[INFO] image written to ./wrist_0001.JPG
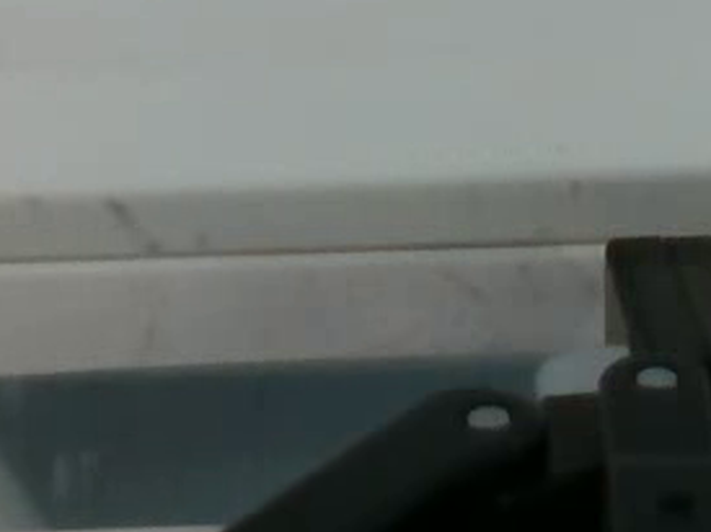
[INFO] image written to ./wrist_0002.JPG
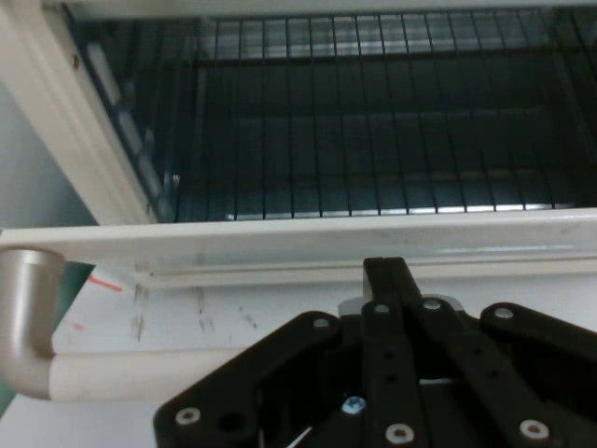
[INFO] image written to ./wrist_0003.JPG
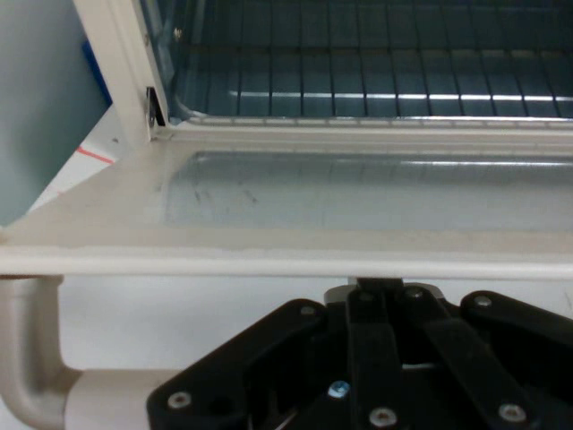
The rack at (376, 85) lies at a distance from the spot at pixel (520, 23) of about 5.6 inches.
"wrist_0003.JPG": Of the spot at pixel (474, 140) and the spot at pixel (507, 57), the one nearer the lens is the spot at pixel (474, 140).
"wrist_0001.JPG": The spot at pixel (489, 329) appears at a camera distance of 8.8 inches.
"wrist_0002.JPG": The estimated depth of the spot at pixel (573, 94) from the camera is 21.1 inches.
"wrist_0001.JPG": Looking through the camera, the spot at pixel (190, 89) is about 8.3 inches away.
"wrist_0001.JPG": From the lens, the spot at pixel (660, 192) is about 7.9 inches away.
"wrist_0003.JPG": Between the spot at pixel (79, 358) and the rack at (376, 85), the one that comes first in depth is the spot at pixel (79, 358).
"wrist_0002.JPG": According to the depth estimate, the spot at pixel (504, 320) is 5.6 inches from the camera.
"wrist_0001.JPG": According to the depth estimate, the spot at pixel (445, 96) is 8.2 inches from the camera.
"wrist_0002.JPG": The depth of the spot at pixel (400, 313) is 5.7 inches.
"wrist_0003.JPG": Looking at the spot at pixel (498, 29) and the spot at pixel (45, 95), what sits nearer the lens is the spot at pixel (498, 29).
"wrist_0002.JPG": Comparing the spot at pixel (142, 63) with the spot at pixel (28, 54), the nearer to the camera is the spot at pixel (28, 54).
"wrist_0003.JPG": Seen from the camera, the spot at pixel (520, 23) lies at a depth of 18.1 inches.
